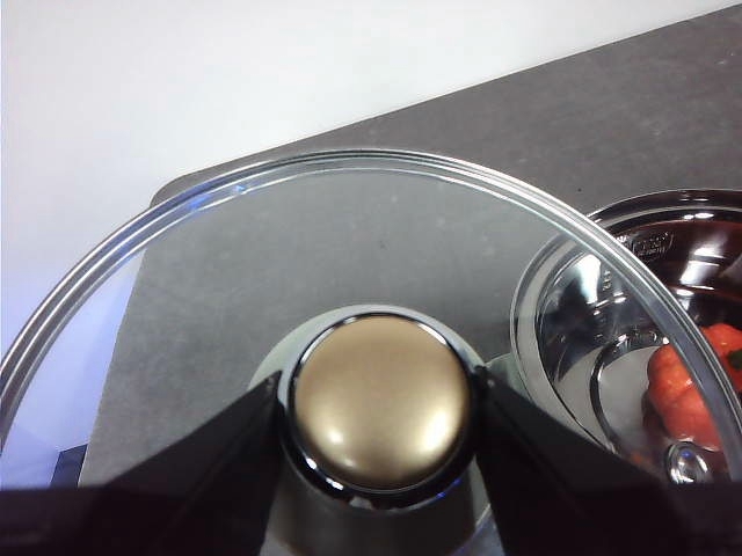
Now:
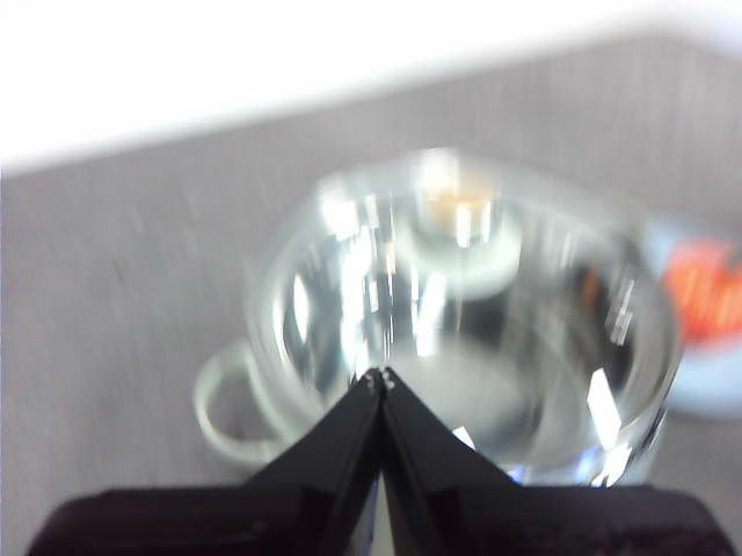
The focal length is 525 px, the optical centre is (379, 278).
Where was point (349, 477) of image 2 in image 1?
on the gripper
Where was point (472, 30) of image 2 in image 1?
out of view
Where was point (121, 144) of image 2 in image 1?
[381, 124]
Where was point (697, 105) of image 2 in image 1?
out of view
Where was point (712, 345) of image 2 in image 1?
out of view
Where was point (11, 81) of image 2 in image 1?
[301, 78]
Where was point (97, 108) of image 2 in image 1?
[365, 94]
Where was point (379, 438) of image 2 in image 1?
on the gripper
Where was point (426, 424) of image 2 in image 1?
on the gripper
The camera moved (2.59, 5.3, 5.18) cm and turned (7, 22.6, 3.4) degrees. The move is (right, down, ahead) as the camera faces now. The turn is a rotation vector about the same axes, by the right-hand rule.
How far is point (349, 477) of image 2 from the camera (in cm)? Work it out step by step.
Match in image 1: it moves with the camera, so can't triangulate
Depth ≈ 8.4 cm
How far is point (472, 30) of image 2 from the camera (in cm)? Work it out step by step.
Match in image 1: out of view, so can't triangulate
Depth ≈ 86.0 cm
